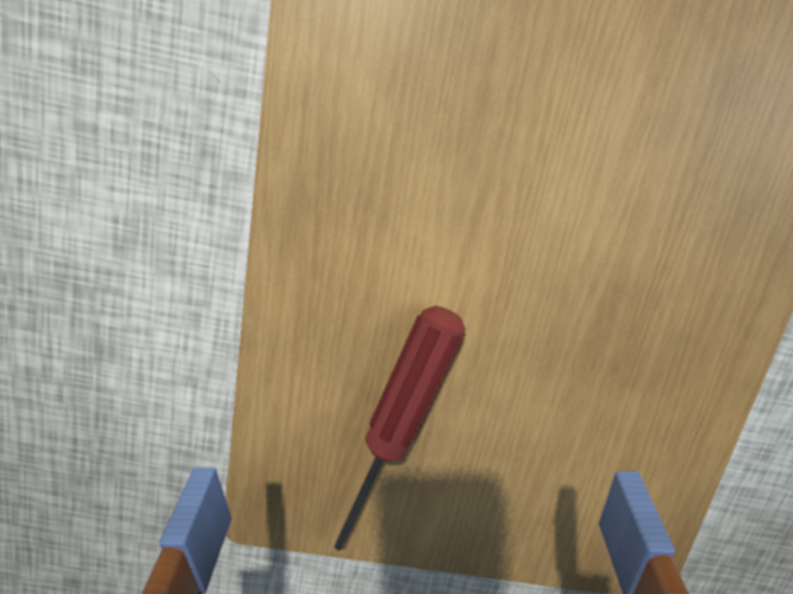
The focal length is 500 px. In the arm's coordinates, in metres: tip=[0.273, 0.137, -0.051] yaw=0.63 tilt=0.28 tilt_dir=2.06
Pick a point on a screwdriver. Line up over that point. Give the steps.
Screwdriver: pixel (408, 394)
Spot straight below the gripper: (408, 416)
Gap right in the image ≈ 0.000 m
Gap up in the image ≈ 0.009 m
Image right, in the arm's axes = (cos(yaw), sin(yaw)) = (cos(0.63), sin(0.63)) = (0.808, 0.589)
Image up, in the arm's axes = (-sin(yaw), cos(yaw)) = (-0.589, 0.808)
Move = gap right * image right + gap up * image up = 0.000 * (0.808, 0.589) + 0.009 * (-0.589, 0.808) = (-0.005, 0.007) m
New position = tip + move = (0.273, 0.137) + (-0.005, 0.007) = (0.268, 0.144) m
Distance to move = sqrt((-0.005)^2 + 0.007^2) = 0.009 m
Lined up before moving (within 0.02 m)? 0.009 < 0.02, so yes
